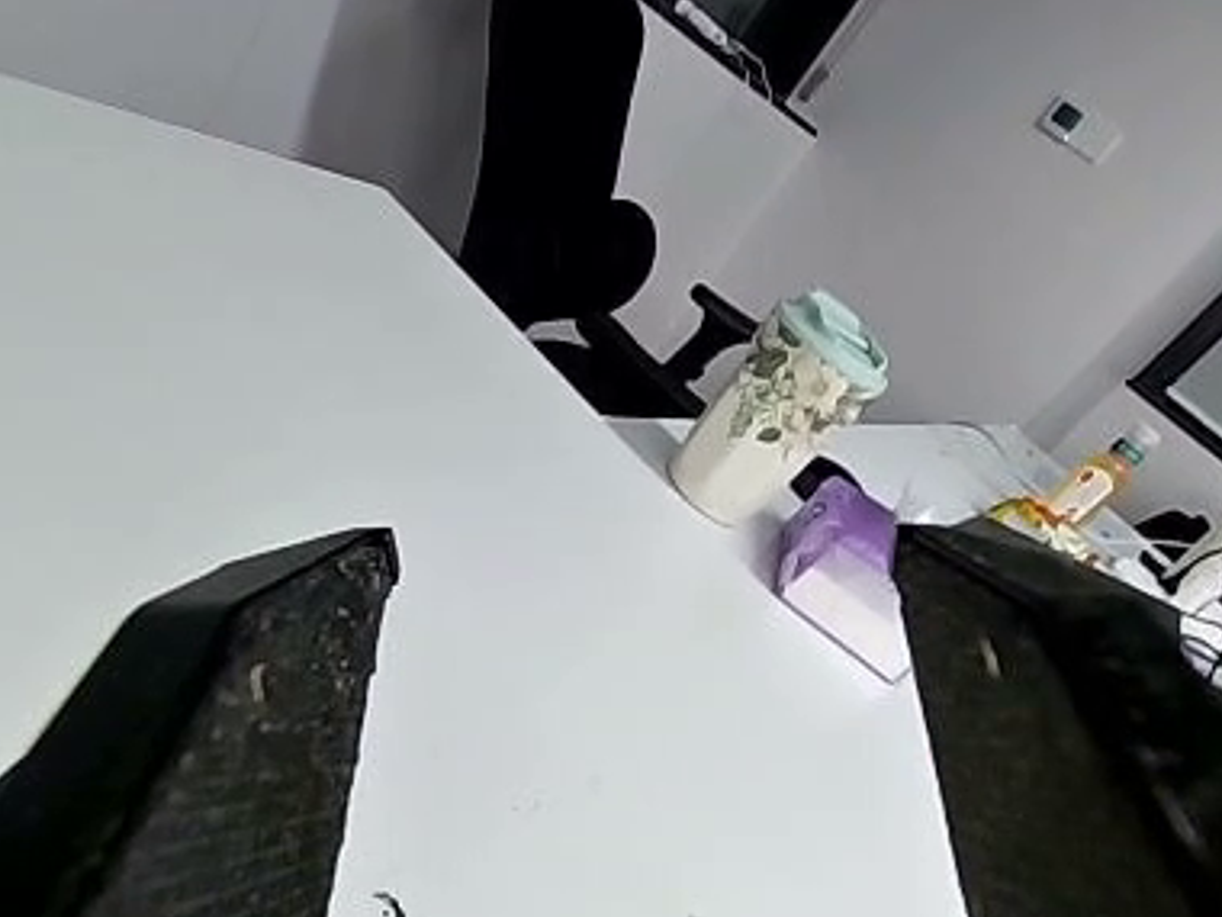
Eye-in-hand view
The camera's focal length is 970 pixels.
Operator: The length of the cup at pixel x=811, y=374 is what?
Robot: 15.5cm
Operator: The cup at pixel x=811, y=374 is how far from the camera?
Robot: 58.4cm
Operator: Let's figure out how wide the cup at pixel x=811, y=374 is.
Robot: 6.9cm
